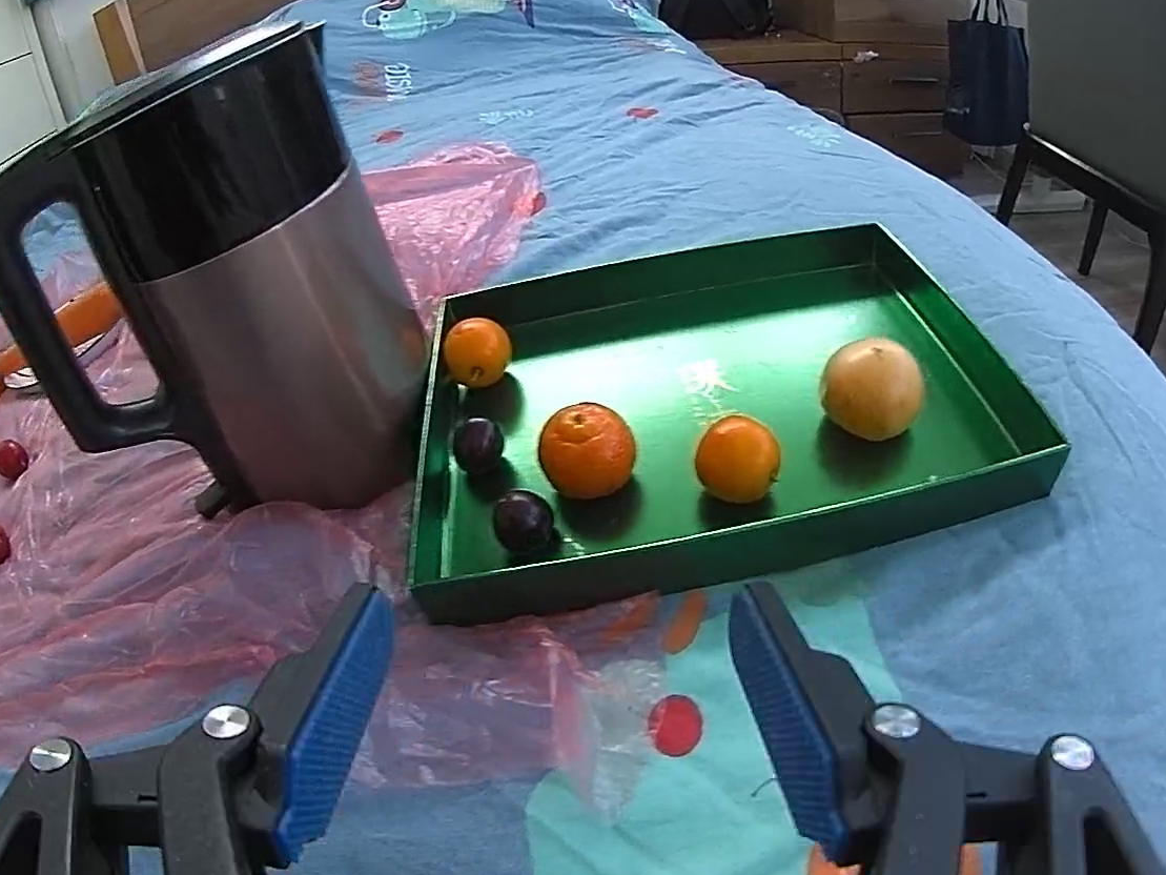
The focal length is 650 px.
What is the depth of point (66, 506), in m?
0.364
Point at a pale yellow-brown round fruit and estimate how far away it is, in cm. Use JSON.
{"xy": [874, 380], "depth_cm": 27.3}
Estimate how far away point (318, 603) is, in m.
0.269
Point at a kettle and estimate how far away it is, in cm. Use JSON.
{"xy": [220, 195], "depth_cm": 22.3}
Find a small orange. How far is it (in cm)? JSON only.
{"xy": [588, 451], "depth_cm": 28.0}
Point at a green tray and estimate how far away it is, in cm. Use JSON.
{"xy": [687, 338], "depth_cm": 37.7}
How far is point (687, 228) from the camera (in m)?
0.479
